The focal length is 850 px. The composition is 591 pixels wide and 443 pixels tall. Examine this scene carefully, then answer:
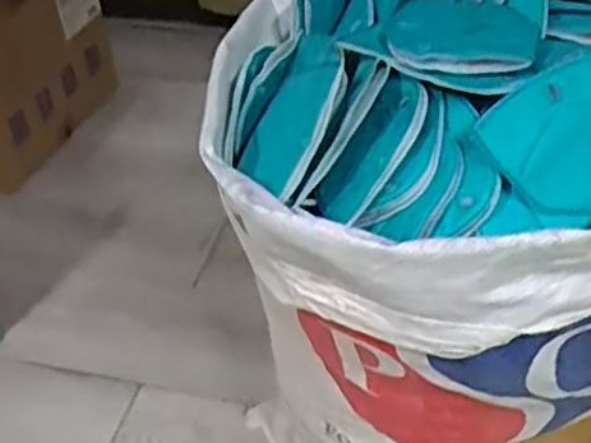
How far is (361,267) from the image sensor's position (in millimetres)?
549

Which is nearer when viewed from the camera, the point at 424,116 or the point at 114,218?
the point at 424,116

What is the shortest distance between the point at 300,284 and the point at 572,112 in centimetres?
22.3

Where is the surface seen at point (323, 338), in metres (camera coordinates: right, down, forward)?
(0.022, 0.093, 0.674)

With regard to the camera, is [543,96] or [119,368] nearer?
[543,96]

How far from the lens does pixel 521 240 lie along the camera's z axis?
0.50 meters

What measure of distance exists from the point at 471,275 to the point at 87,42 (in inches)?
54.32

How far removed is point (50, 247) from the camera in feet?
4.77

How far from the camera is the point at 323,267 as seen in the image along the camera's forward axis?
597mm

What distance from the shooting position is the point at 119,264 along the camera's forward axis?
1.42 metres

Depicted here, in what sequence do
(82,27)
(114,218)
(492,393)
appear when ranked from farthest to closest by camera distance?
1. (82,27)
2. (114,218)
3. (492,393)

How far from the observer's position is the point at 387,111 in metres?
0.61

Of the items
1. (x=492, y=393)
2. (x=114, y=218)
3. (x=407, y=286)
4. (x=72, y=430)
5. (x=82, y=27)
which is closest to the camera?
(x=407, y=286)

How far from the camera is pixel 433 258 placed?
1.717 feet

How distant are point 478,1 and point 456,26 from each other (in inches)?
1.89

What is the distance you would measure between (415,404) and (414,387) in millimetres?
32

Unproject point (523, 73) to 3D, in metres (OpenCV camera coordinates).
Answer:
(0.153, -0.099, 0.562)

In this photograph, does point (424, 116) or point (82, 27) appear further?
point (82, 27)

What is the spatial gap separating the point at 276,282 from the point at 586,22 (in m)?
0.32

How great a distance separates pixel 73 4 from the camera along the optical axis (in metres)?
1.66

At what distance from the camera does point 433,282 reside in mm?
540

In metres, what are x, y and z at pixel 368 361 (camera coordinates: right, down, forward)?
(0.057, 0.109, 0.660)

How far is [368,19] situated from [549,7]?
0.15 m
